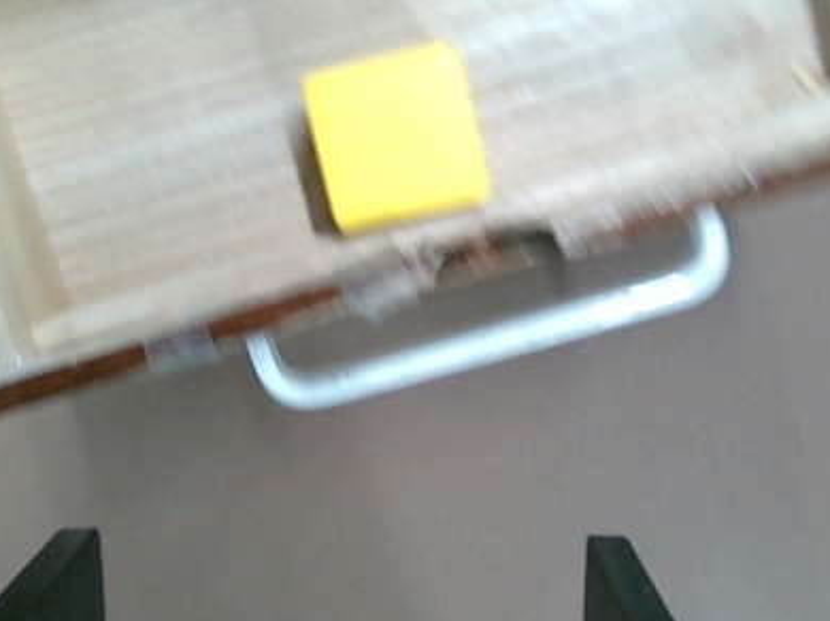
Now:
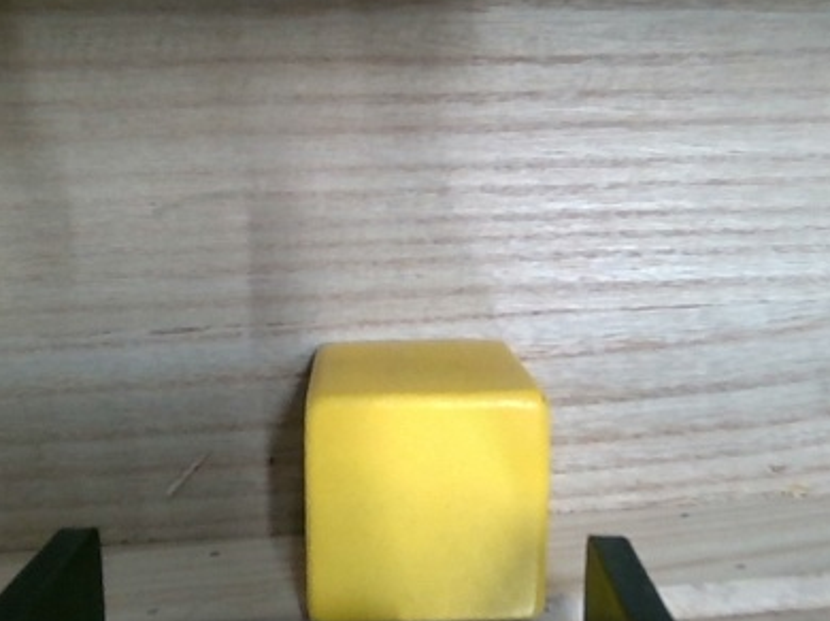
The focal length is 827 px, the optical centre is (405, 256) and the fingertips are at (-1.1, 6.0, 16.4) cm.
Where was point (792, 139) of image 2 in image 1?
out of view
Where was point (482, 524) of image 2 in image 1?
[432, 138]
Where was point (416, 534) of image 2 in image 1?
[391, 154]
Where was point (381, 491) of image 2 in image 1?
[361, 131]
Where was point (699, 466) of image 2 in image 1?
[610, 124]
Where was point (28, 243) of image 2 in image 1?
[109, 67]
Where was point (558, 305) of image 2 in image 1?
[474, 25]
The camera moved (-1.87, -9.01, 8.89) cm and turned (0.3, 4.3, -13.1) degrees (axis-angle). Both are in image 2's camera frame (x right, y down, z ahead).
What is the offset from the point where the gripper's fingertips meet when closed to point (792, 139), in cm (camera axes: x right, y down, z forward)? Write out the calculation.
In image 1: out of view, so can't triangulate
Depth by eye ≈ 21.6 cm
Right of the camera = (x - centre x) · depth / focal length = (792 - 405) · 21.6 / 827 = 10.1 cm
Down from the camera = (y - centre y) · depth / focal length = (139 - 256) · 21.6 / 827 = -3.1 cm
From the fingertips = (right, down, depth) - fingertips = (10.1, -3.1, 21.6) - (-1.1, 6.0, 16.4) = (11.2, -9.1, 5.2) cm
Between the fingers? no
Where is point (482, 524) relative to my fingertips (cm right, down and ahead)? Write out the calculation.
In image 1: (432, 138)
Lens distortion: small
Corrected for the turn = (432, 138) rotated by (-0.3, -4.3, 13.1) degrees = (396, 145)
Disparity in y = 145 - 524 = -379 px
Pixels from centre = 145 - 256 = -111 px
Depth = (focal length · move down - pixels from centre · move ahead) / disparity = (827 · (-9.01) - (-111) · 8.89) / (-379) = (-7451.27 - (-986.79)) / (-379) = -6464.48 / (-379) = 17.1 cm
Right of the camera = (x - centre x) · depth / focal length = (482 - 405) · 17.1 / 827 = 1.6 cm
Down from the camera = (y - centre y) · depth / focal length = (524 - 256) · 17.1 / 827 = 5.5 cm
From the fingertips = (right, down, depth) - fingertips = (1.6, 5.5, 17.1) - (-1.1, 6.0, 16.4) = (2.7, -0.5, 0.7) cm
Between the fingers? maybe
